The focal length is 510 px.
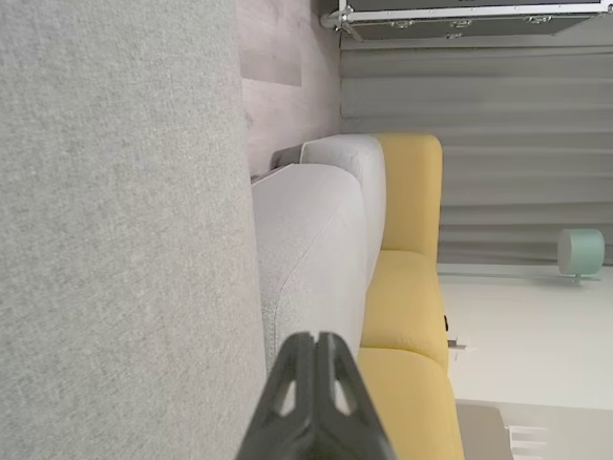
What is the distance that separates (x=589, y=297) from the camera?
3010 millimetres

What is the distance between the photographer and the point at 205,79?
282 millimetres

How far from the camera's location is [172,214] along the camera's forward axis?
0.754 ft

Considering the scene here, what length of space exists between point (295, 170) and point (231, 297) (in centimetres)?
116.5

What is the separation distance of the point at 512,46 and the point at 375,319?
2.32 m

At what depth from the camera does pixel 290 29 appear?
209.6 cm

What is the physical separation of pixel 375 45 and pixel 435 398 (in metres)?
2.65

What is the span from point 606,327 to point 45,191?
296.6cm

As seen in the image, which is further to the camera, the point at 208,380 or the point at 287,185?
the point at 287,185

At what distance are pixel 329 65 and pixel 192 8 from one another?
287.8cm

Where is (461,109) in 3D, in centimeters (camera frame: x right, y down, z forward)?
(101.8, -78.2, 350.7)

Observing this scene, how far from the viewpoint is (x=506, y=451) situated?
5.386 ft

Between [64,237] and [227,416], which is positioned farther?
[227,416]

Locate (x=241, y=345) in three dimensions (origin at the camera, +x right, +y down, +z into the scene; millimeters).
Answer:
(-42, 74, 325)

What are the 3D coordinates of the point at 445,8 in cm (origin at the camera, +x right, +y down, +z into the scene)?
(60.3, -94.9, 236.2)

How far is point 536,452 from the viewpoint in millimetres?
1899

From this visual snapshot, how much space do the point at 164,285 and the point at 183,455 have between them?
0.08 metres

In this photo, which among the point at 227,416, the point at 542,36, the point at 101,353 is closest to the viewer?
the point at 101,353

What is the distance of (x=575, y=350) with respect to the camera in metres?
2.34

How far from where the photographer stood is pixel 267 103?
1808 millimetres

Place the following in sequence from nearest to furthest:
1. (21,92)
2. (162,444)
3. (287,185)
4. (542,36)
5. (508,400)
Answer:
(21,92) → (162,444) → (287,185) → (508,400) → (542,36)

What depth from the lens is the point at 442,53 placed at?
11.364 feet
